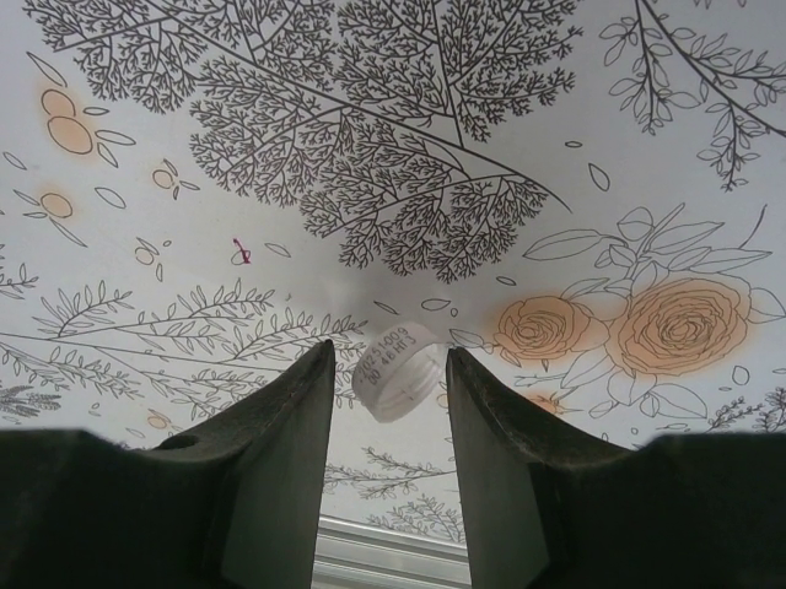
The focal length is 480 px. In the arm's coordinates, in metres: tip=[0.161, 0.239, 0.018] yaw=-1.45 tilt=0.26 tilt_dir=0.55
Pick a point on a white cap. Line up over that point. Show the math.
White cap: pixel (396, 374)
Spot straight below the gripper: (389, 354)
Error right in the picture ≈ 0.004 m
Error up in the picture ≈ 0.005 m, after correcting for the viewing angle (in raw pixels, the point is below the landing spot)
Picture right, in the arm's axes = (cos(yaw), sin(yaw)) = (cos(-1.45), sin(-1.45)) = (0.121, -0.993)
Picture up, in the arm's axes = (-sin(yaw), cos(yaw)) = (0.993, 0.121)
Move = error right * picture right + error up * picture up = 0.004 * (0.121, -0.993) + 0.005 * (0.993, 0.121) = (0.005, -0.003) m
Target = tip + move = (0.161, 0.239) + (0.005, -0.003) = (0.166, 0.236) m
Distance to move = sqrt(0.005^2 + (-0.003)^2) = 0.006 m
Already lined up (within 0.02 m)? 0.006 < 0.02, so yes
